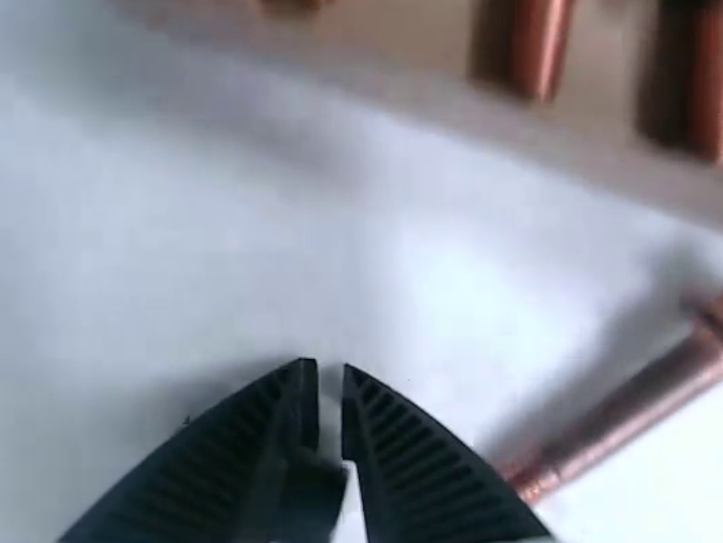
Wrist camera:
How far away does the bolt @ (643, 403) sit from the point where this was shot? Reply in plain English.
Roughly 11.4 centimeters.
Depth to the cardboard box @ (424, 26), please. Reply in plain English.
10.8 centimeters or so.
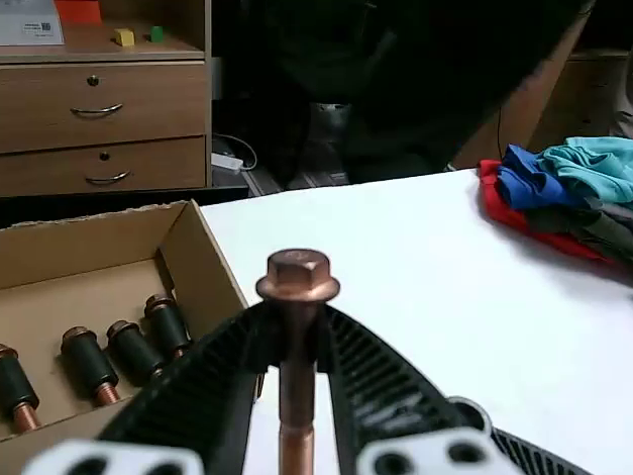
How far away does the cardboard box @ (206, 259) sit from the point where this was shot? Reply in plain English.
Roughly 32.7 centimeters.
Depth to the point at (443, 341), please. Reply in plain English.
35.5 centimeters or so.
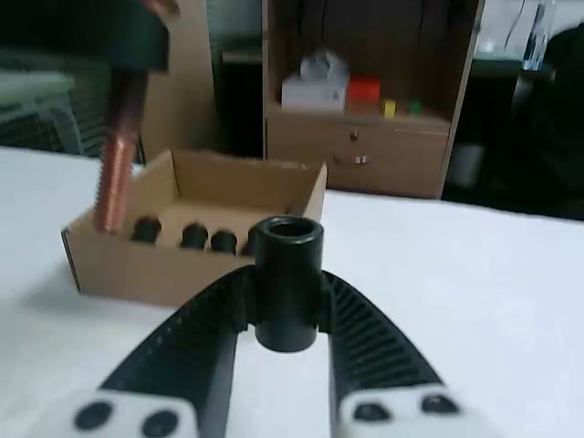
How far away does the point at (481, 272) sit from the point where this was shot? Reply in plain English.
Roughly 33.0 centimeters.
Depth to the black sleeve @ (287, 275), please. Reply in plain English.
11.9 centimeters or so.
